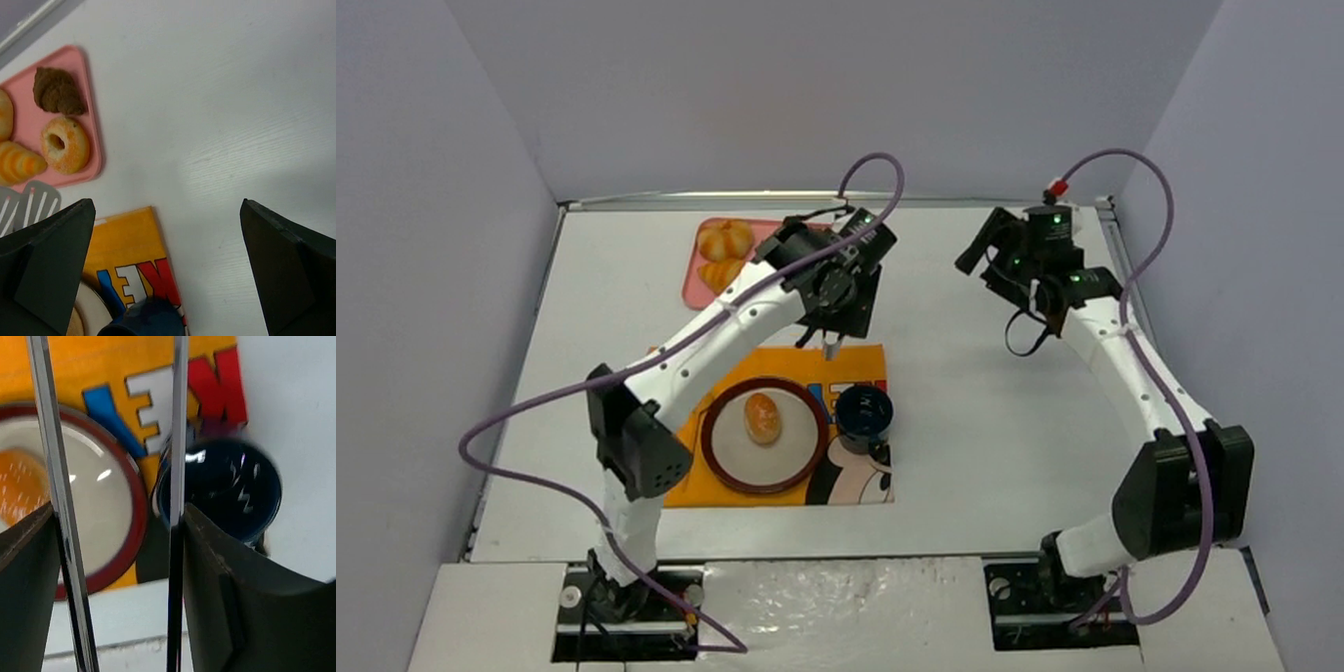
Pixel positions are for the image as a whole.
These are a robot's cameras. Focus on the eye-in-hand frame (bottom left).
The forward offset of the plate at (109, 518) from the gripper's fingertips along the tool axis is 11.1 cm.
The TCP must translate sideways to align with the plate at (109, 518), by 2.0 cm left.
